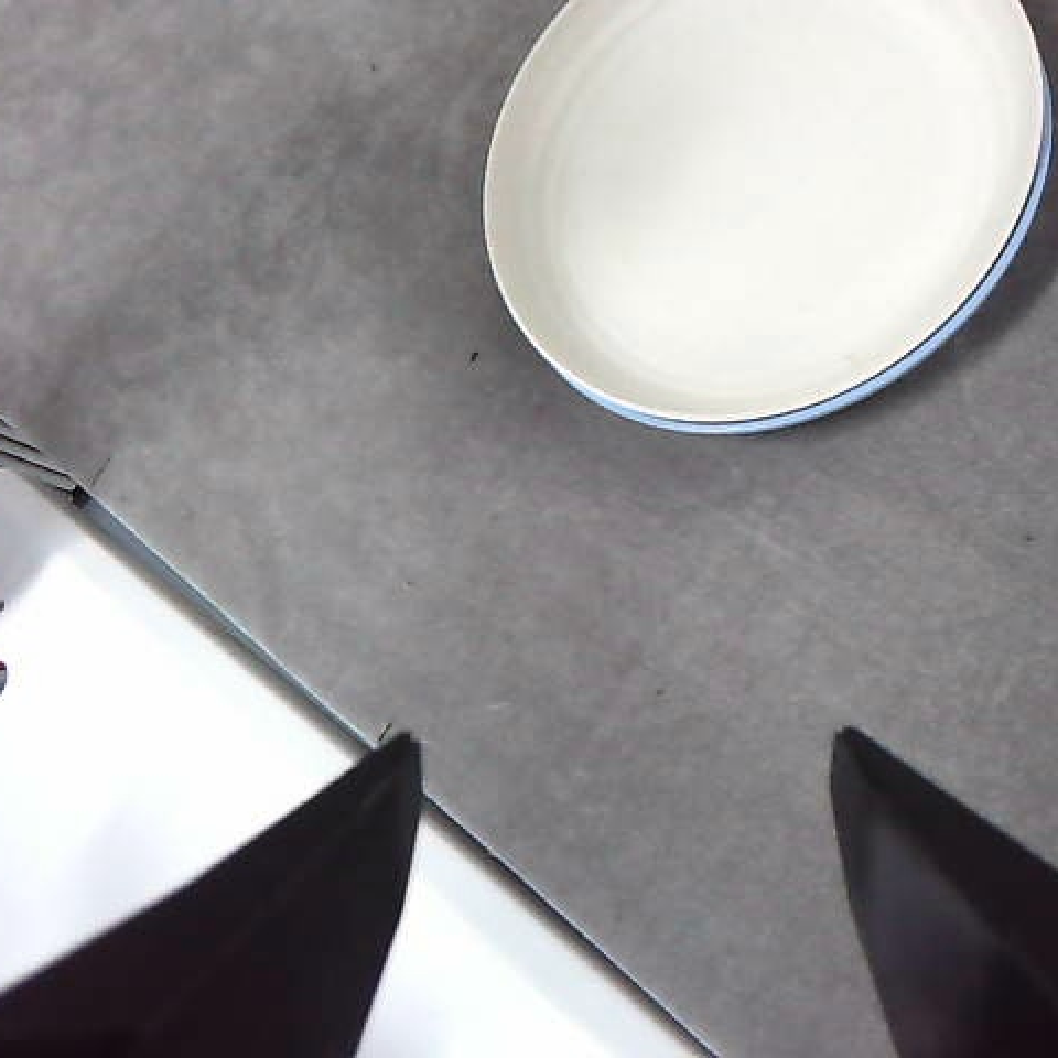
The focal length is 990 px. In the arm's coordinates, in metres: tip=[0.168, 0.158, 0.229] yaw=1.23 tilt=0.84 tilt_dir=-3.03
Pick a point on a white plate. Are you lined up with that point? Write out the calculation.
White plate: pixel (752, 199)
Where the gripper would land if lowered straight down: (924, 851)
Offset right in the picture ≈ -0.037 m
Offset up in the picture ≈ 0.236 m
Picture right, in the arm's axes = (cos(yaw), sin(yaw)) = (cos(1.23), sin(1.23)) = (0.334, 0.942)
Picture up, in the arm's axes = (-sin(yaw), cos(yaw)) = (-0.942, 0.334)
Move = offset right × picture right + offset up × picture up = -0.037 × (0.334, 0.942) + 0.236 × (-0.942, 0.334) = (-0.235, 0.044) m
Goal = tip + move = (0.168, 0.158) + (-0.235, 0.044) = (-0.067, 0.202) m
Distance to move = √((-0.235)² + 0.044²) = 0.239 m
Lined up (within 0.02 m)? 0.239 ≥ 0.02, so no
